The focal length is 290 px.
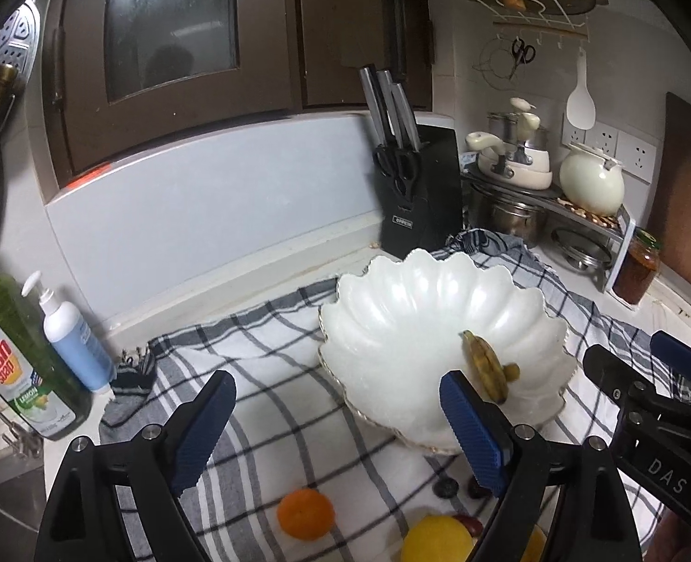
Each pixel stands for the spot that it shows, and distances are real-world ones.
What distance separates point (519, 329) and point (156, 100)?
1.846 ft

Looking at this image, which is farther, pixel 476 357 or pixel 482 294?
pixel 482 294

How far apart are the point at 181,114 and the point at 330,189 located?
10.59 inches

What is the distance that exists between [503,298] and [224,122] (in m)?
0.455

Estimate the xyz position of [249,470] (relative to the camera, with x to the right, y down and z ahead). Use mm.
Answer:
(-89, 176, 215)

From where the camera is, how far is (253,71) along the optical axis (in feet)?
1.005

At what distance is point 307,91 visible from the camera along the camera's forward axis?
1.344 ft

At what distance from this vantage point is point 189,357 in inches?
12.77

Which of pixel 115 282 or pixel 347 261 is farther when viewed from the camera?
pixel 347 261

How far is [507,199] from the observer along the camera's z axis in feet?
1.656

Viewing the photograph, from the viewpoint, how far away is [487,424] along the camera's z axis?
0.067m

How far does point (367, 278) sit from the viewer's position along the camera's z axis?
366 mm

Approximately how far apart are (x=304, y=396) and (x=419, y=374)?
0.423 ft

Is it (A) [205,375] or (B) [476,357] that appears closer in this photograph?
(B) [476,357]

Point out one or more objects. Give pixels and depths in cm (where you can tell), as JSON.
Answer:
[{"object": "pump bottle", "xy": [78, 338]}, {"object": "small spotted banana", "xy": [483, 368], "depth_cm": 26.6}, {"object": "lemon", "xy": [436, 557]}, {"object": "white scalloped bowl", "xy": [416, 315], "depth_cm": 37.2}, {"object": "small green grape", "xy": [511, 372], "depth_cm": 26.8}]

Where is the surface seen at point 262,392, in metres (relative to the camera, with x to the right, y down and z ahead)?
(-0.091, 0.123, 0.291)

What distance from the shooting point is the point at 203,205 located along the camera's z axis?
0.342 m

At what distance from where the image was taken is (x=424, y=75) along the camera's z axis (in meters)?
0.539
